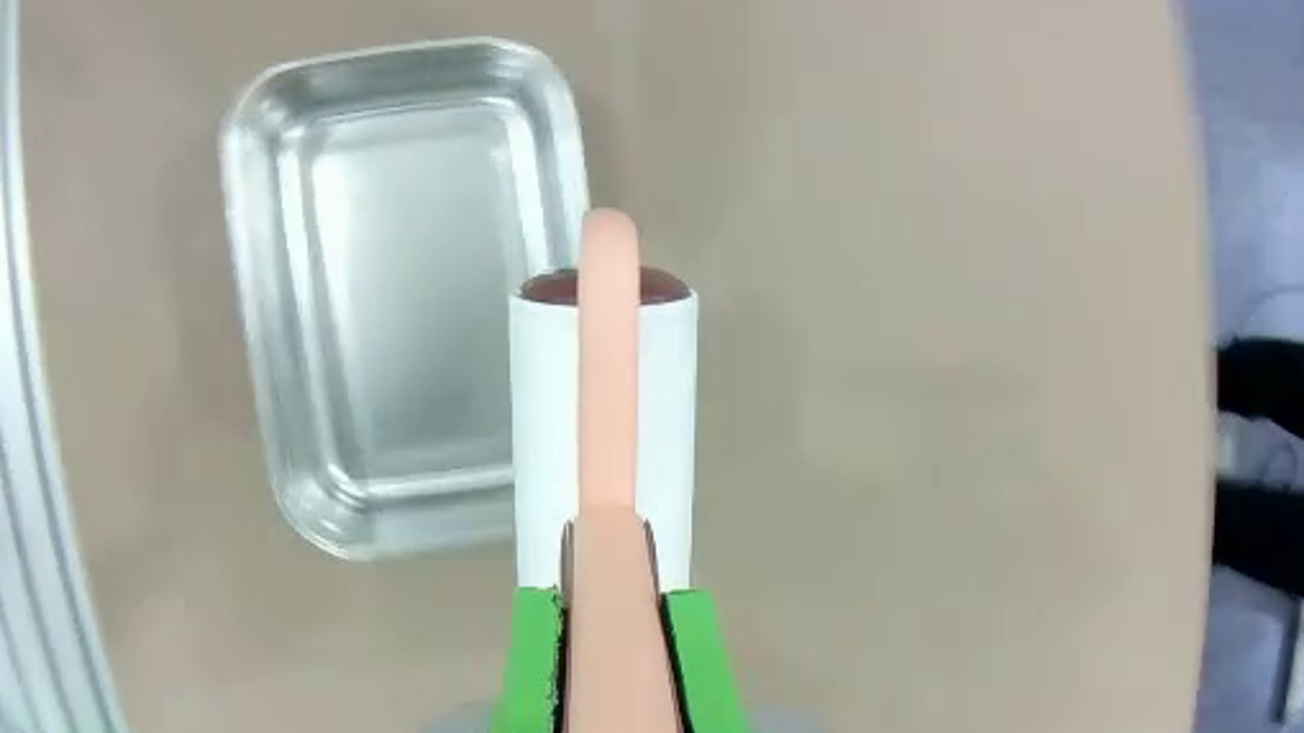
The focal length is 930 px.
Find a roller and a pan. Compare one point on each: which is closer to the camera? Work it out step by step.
Roller: at (605, 416), depth ~ 16.2 cm
Pan: at (406, 275), depth ~ 37.9 cm
Depths: 16.2 < 37.9
Closer to the camera: roller
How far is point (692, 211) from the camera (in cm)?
39.6
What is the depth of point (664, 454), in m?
0.195
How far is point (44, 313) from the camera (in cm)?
35.2
